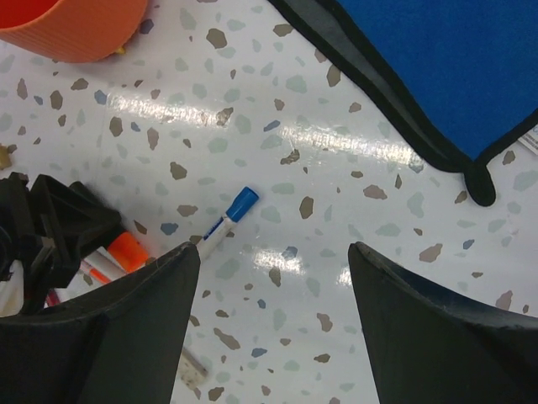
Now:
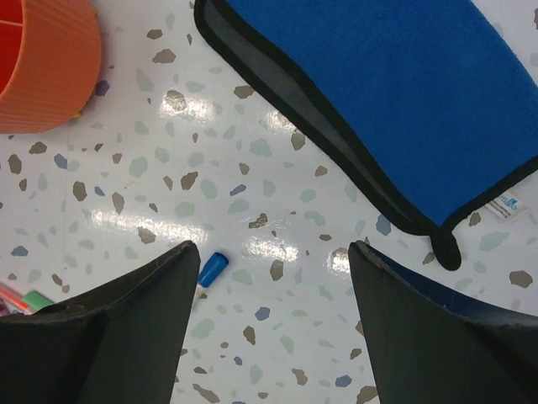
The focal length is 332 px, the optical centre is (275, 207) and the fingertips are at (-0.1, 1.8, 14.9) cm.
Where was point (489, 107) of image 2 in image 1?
[527, 38]
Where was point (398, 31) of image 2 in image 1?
out of view
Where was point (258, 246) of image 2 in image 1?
[289, 182]
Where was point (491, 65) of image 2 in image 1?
out of view
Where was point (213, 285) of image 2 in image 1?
[241, 221]
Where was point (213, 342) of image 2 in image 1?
[238, 283]
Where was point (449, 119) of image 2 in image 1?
[485, 54]
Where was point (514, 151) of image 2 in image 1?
out of view
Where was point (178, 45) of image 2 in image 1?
out of view
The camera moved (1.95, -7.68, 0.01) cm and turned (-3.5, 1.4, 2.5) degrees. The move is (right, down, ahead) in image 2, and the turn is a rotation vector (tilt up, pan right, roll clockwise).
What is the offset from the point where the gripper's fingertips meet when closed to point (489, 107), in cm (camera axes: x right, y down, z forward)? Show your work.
Match in image 1: (527, 38)
Lens distortion: small
Without the rotation = (527, 38) rotated by (3.5, -1.4, -2.5) degrees = (515, 4)
Shift in y = 4 - 107 = -103 px
Pixels from centre = 4 - 207 = -203 px
Depth = (focal length × move down - pixels from centre × move ahead) / shift = (332 × (-7.68) - (-203) × 0.01) / (-103) = (-2549.76 - (-2.03)) / (-103) = -2547.73 / (-103) = 24.7 cm
Right of the camera ≈ 16.1 cm
Down from the camera ≈ -7.6 cm
Offset = (right, down, depth) - fingertips = (16.1, -7.6, 24.7) - (-0.1, 1.8, 14.9) = (16.2, -9.4, 9.8) cm
Between the fingers? no
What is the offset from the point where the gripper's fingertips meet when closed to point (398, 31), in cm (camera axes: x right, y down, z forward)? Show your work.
Match in image 1: out of view, so can't triangulate
Depth ≈ 25.2 cm
Right of the camera ≈ 9.4 cm
Down from the camera ≈ -13.5 cm
Offset = (right, down, depth) - fingertips = (9.4, -13.5, 25.2) - (-0.1, 1.8, 14.9) = (9.5, -15.3, 10.3) cm
Between the fingers? no
